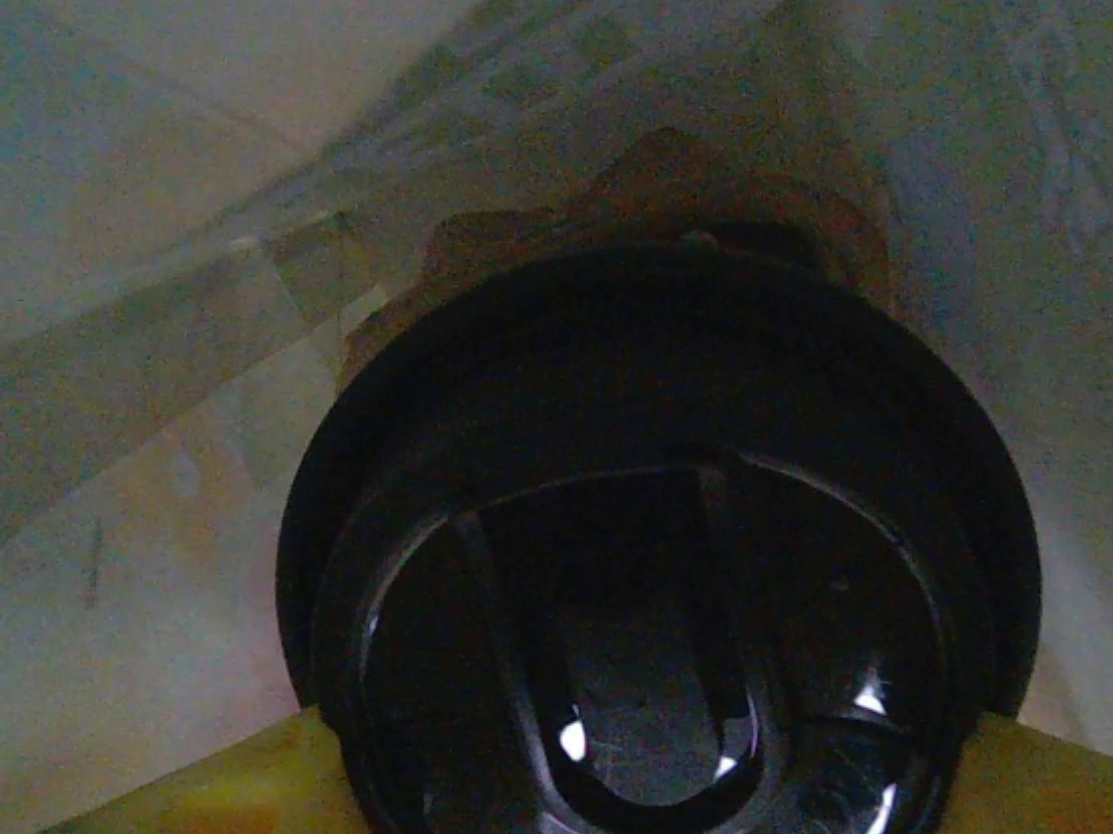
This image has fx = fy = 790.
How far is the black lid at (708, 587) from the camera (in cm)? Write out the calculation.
Physical size ≈ 6.6 cm
Edge pixels: (335, 729), (954, 495)
Apparent size = sqrt((954 - 335)^2 + (729 - 495)^2) = 662 px
Distance = focal length * physical size / apparent size = 790 * 6.6 / 662 = 7.9 cm
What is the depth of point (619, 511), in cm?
7.0
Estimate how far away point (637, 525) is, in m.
0.071
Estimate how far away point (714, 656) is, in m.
0.075
